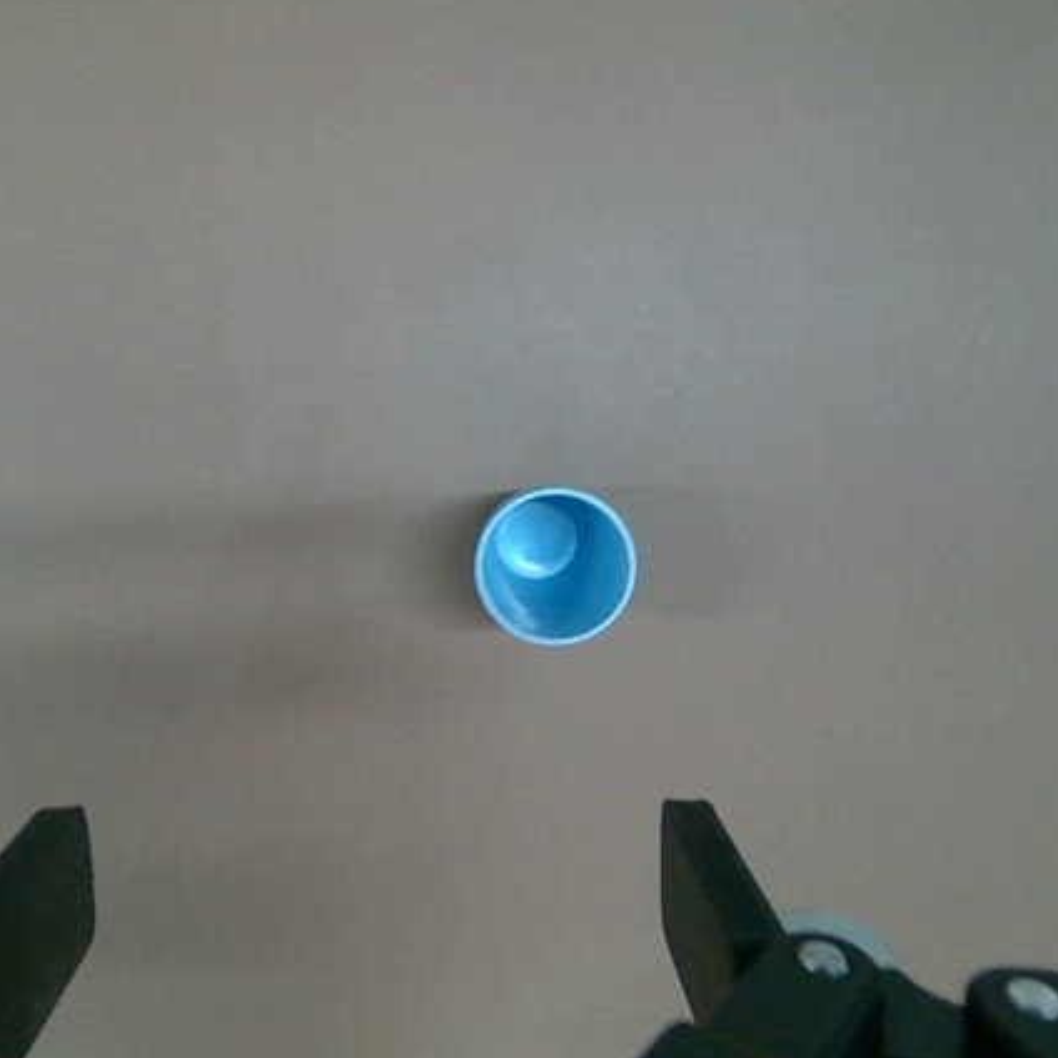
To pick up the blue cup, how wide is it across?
Roughly 8.9 centimeters

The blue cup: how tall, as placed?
Roughly 6.1 centimeters

